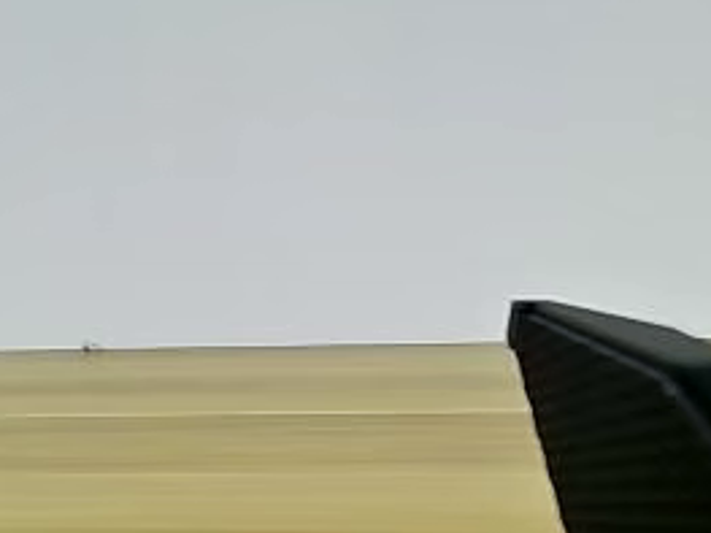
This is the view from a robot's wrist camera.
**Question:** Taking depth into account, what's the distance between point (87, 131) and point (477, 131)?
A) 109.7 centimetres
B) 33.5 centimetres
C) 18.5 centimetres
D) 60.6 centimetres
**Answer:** B) 33.5 centimetres

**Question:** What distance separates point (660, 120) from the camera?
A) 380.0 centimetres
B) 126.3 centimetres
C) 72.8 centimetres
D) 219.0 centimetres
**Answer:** C) 72.8 centimetres

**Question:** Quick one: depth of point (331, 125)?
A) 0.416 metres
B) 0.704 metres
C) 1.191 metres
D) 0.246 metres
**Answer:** B) 0.704 metres

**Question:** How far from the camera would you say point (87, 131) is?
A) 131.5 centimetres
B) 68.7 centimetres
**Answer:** B) 68.7 centimetres

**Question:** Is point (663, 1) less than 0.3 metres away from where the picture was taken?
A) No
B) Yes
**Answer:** A) No

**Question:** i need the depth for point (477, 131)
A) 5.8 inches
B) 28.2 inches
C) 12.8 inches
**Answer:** B) 28.2 inches

